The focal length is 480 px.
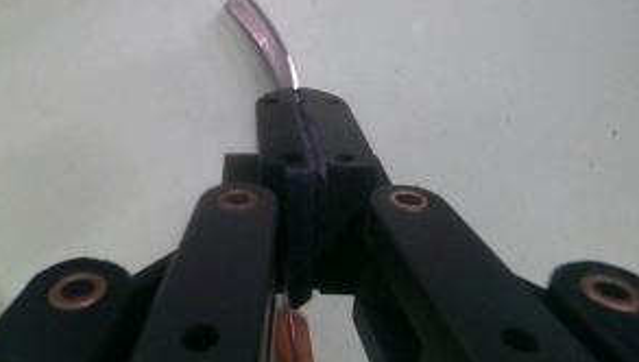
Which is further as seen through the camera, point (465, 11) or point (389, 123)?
point (465, 11)

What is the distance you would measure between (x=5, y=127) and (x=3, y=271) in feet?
0.14

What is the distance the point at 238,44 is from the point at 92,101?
0.05m

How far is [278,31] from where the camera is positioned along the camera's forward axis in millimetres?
165

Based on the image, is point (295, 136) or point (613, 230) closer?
point (295, 136)

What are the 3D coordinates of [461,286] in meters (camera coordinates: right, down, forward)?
(0.018, 0.014, 0.065)

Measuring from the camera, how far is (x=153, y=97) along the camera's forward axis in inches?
5.72

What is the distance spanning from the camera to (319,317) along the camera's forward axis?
15.4 cm

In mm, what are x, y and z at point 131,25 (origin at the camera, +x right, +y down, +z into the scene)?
(-61, -51, 146)

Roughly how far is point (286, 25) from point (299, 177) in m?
0.10

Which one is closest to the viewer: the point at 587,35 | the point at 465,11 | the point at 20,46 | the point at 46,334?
the point at 46,334

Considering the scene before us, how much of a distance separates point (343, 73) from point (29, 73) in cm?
10.3

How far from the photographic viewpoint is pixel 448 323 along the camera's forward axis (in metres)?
0.06

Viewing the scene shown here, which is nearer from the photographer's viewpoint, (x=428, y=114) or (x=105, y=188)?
(x=105, y=188)

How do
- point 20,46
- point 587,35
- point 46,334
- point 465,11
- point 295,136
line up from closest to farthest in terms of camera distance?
point 46,334 → point 295,136 → point 20,46 → point 465,11 → point 587,35

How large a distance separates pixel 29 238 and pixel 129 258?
1.12 inches

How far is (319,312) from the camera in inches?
6.06

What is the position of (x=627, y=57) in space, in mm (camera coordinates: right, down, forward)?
(136, -55, 227)

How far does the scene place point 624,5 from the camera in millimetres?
233

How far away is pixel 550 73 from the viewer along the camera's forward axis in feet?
0.68

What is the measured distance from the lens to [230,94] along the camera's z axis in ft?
0.51

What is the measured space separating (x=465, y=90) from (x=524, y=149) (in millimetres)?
33

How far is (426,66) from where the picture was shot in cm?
18.6
